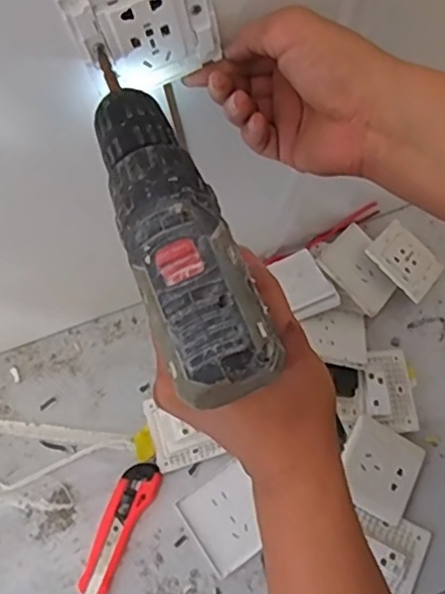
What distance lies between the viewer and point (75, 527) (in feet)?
2.177

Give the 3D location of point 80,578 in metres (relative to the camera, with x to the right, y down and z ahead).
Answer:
(-0.144, 0.286, 0.640)

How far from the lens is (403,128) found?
31.4 cm

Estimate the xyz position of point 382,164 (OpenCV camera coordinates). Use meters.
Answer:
(0.086, -0.071, 0.327)

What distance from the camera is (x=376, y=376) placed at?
659 millimetres

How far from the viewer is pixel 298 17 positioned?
0.322 metres

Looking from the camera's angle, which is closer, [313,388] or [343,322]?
[313,388]

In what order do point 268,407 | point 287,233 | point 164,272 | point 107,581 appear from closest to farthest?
point 164,272, point 268,407, point 107,581, point 287,233

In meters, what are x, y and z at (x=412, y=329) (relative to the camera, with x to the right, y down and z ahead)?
(0.217, 0.036, 0.705)

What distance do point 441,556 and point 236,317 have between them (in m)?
0.498

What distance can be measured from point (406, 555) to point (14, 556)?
40.2 centimetres

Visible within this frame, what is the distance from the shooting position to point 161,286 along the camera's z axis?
10.58 inches

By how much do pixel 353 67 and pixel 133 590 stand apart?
1.806 feet

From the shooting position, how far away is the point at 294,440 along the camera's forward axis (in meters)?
0.307

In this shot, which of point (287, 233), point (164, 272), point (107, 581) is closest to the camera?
point (164, 272)

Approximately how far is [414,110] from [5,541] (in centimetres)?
59.6

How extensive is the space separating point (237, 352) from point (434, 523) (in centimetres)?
49.0

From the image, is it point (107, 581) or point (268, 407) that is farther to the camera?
point (107, 581)

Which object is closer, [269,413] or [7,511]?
[269,413]

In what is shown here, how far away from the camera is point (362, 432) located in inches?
25.02

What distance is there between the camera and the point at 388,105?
315 millimetres

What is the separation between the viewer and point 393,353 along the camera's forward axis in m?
0.687

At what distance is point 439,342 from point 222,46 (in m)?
0.449
